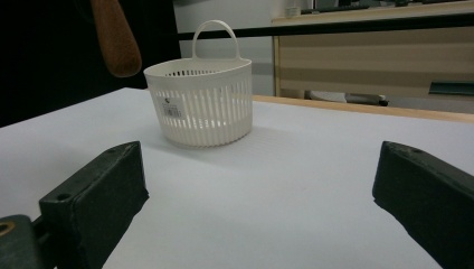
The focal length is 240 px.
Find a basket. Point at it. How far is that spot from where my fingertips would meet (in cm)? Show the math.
Where the fingertips would meet: pixel (255, 148), depth: about 11.2 cm
Basket: pixel (199, 86), depth: about 29.2 cm
Forward = object depth - fingertip depth = 29.2 - 11.2 = 18.0 cm
Right of the fingertips: about -5.3 cm
Down from the fingertips: about -6.3 cm
Straight-line distance = sqrt(forward^2 + right^2 + down^2) = sqrt(18.0^2 + (-5.3)^2 + (-6.3)^2) = 19.8 cm
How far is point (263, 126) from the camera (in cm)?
38.5
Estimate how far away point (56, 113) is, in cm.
54.9
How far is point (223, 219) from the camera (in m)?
0.21
